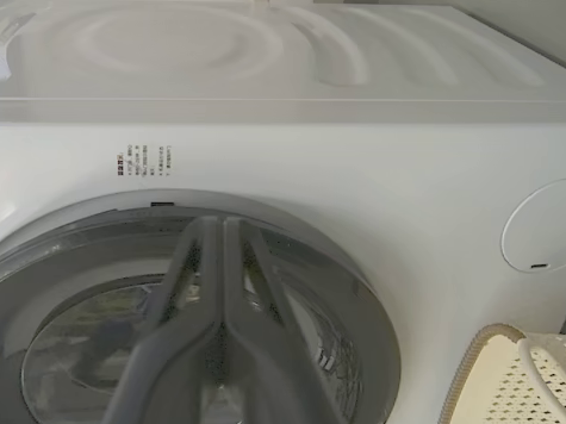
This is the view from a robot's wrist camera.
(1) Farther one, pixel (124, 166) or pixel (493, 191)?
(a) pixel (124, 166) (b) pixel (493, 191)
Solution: (b) pixel (493, 191)
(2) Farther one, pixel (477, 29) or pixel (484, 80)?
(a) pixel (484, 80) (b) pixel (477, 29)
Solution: (b) pixel (477, 29)
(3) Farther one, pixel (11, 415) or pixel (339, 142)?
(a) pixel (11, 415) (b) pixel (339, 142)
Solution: (a) pixel (11, 415)
